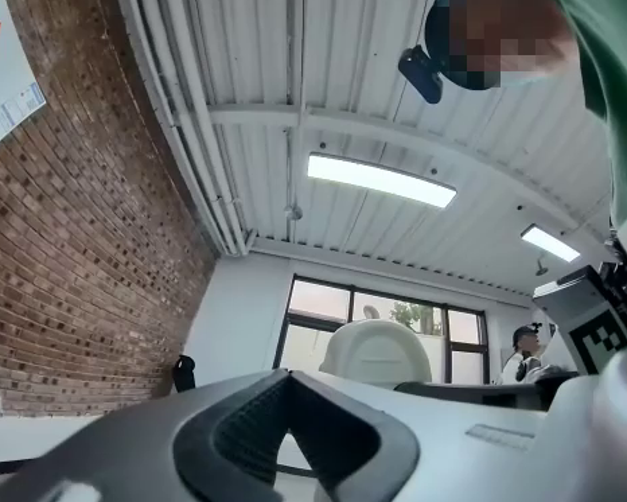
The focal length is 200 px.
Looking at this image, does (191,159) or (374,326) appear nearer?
(374,326)

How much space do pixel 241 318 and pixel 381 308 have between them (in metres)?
2.08

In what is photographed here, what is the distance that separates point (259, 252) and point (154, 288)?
163.9 cm

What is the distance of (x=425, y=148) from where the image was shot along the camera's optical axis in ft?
4.48

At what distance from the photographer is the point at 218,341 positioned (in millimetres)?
2174

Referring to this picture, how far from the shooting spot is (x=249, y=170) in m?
1.99

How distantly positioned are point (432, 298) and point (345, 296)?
4.756ft

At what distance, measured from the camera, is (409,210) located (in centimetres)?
214.5

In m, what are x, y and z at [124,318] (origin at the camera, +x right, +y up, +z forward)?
(-1.425, -0.486, 1.097)

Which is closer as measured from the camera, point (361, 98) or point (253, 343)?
point (361, 98)

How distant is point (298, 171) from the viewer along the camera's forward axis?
6.379 ft

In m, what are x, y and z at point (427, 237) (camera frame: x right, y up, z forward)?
(1.417, 0.186, 2.438)

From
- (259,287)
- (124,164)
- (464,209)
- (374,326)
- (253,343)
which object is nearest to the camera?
(374,326)

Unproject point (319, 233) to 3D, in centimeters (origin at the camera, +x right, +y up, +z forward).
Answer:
(8.1, 23.2, 269.6)

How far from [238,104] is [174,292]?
1.85 metres

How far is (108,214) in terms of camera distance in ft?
3.00

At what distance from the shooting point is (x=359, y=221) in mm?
2406

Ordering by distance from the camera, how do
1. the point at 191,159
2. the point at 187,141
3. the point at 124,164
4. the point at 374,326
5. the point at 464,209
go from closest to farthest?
the point at 374,326, the point at 124,164, the point at 187,141, the point at 191,159, the point at 464,209

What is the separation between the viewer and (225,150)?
5.877 feet

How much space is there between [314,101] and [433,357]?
3550 mm

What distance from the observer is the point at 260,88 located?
132.9cm

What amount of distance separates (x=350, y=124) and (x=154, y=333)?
94.21 inches

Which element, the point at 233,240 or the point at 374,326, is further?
the point at 233,240
